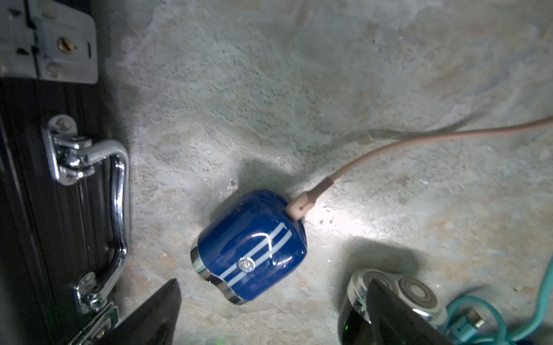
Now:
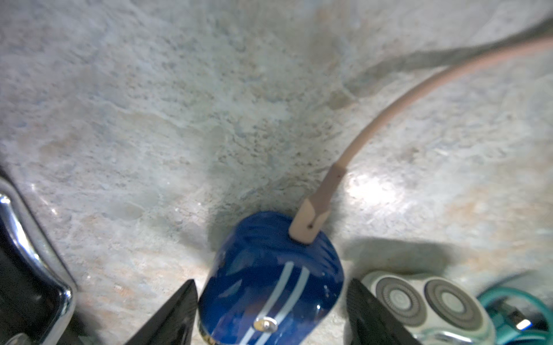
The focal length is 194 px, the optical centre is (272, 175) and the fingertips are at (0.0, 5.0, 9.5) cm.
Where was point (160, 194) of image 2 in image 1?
[230, 181]
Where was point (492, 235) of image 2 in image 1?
[458, 249]
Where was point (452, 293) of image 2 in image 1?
[419, 286]
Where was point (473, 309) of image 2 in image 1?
[431, 297]
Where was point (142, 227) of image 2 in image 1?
[207, 204]
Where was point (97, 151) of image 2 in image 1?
[200, 145]
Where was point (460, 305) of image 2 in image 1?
[423, 293]
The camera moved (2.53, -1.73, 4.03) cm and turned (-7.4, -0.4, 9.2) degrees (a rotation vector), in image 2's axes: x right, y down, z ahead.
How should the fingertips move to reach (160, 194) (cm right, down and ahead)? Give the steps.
In image 1: (230, 181)
Lens distortion: small
Corrected for the turn = (230, 181) rotated by (7.4, 0.4, -9.2) degrees = (231, 163)
Shift in x = 231 − 160 = 71 px
Pixels from centre = 231 − 272 = -41 px
Depth = (focal length × move right − pixels from centre × move ahead) / shift = (194 × 2.53 − (-41) × 4.03) / 71 = (490.82 − (-165.23)) / 71 = 656.05 / 71 = 9.2 cm
Right of the camera = (x − centre x) × depth / focal length = (160 − 272) × 9.2 / 194 = -5.3 cm
Down from the camera = (y − centre y) × depth / focal length = (194 − 175) × 9.2 / 194 = 0.9 cm
Offset = (right, down, depth) − fingertips = (-5.3, 0.9, 9.2) − (0.0, 5.0, 9.5) = (-5.3, -4.1, -0.3) cm
Would the fingertips close on that exact spot? no
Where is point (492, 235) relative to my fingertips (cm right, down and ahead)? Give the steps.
In image 1: (458, 249)
Lens distortion: small
Corrected for the turn = (458, 249) rotated by (7.4, 0.4, -9.2) degrees = (462, 192)
Shift in y = 192 − 235 = -43 px
Pixels from centre = 192 − 175 = 17 px
Depth = (focal length × move down − pixels from centre × move ahead) / shift = (194 × (-1.73) − 17 × 4.03) / (-43) = (-335.62 − 68.51) / (-43) = -404.13 / (-43) = 9.4 cm
Right of the camera ≈ 10.7 cm
Down from the camera ≈ 2.7 cm
Offset = (right, down, depth) − fingertips = (10.7, 2.7, 9.4) − (0.0, 5.0, 9.5) = (10.7, -2.3, -0.1) cm
Would the fingertips close on that exact spot? no
